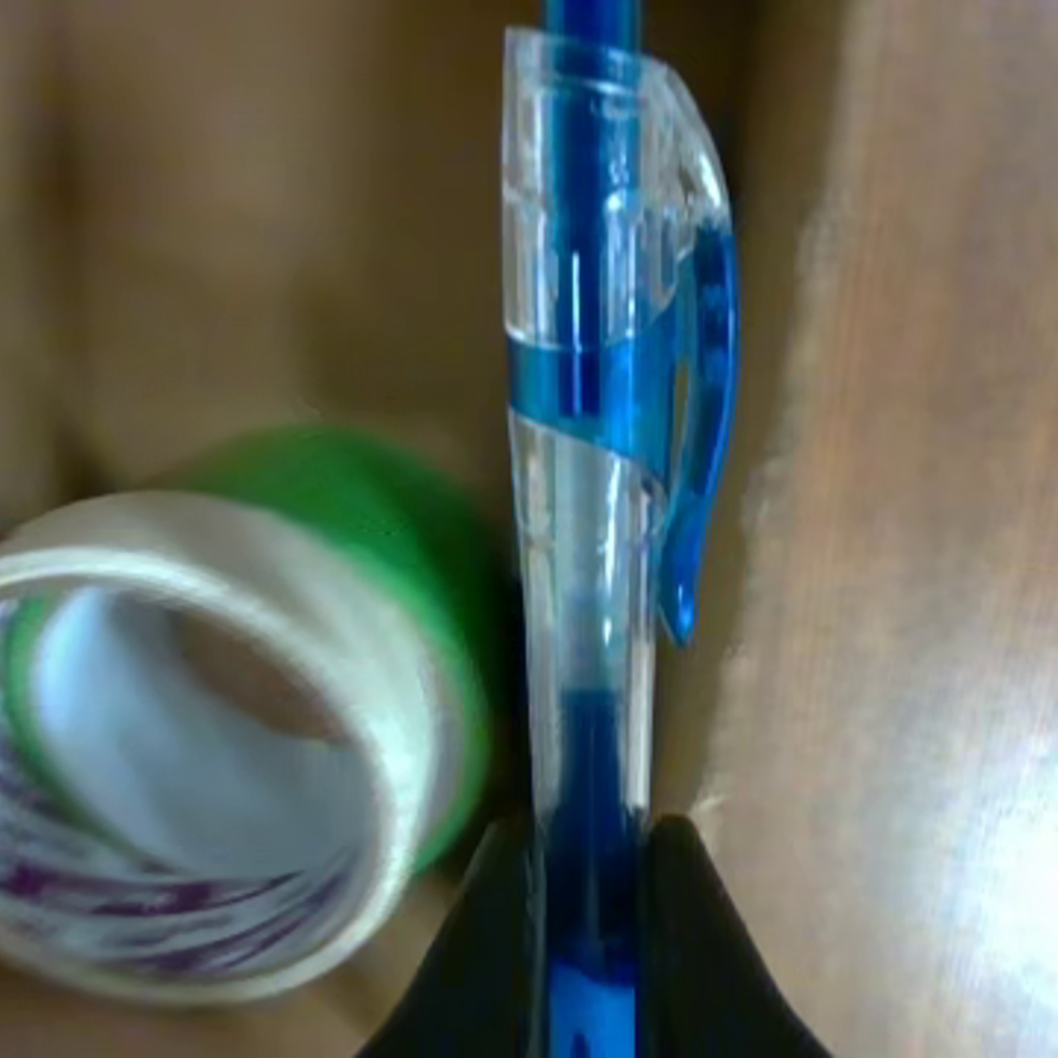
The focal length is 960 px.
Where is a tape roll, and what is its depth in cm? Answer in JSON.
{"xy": [171, 847], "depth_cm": 19.1}
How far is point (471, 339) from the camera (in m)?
0.196
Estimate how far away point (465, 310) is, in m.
0.194
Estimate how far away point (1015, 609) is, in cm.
22.0
